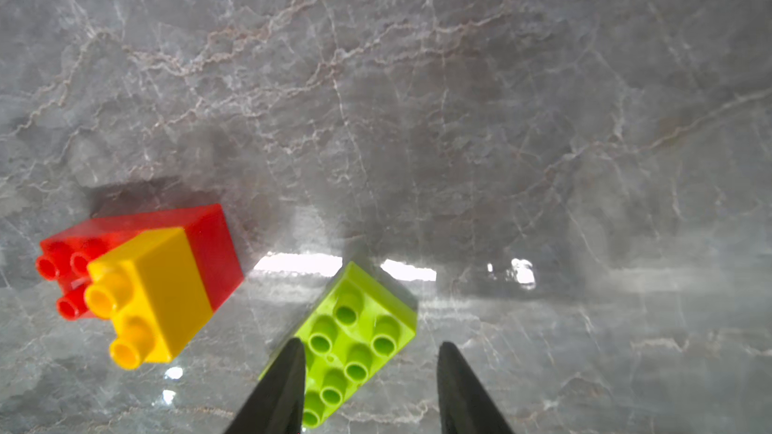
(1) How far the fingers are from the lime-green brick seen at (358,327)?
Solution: 1.5 cm.
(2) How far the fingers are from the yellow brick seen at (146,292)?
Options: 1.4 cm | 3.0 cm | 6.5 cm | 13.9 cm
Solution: 6.5 cm
